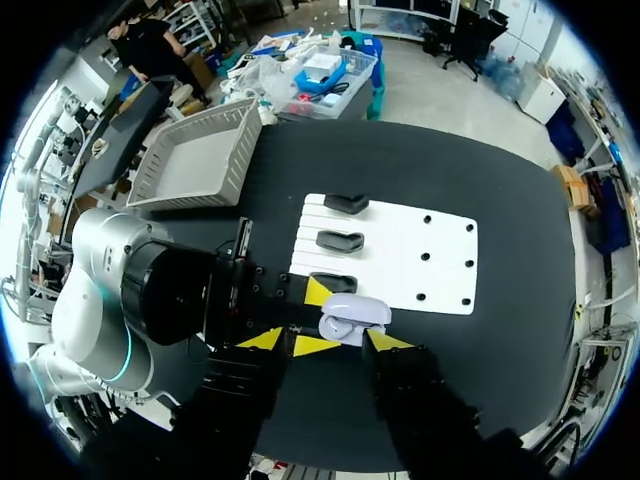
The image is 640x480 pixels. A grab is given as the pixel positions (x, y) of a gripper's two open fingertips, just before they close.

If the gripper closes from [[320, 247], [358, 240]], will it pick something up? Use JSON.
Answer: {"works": false, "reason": "too_narrow"}

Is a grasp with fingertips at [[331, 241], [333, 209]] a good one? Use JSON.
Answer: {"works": false, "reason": "finger_hits_object"}

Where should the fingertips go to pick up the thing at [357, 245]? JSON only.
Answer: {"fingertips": [[338, 261], [342, 228]]}

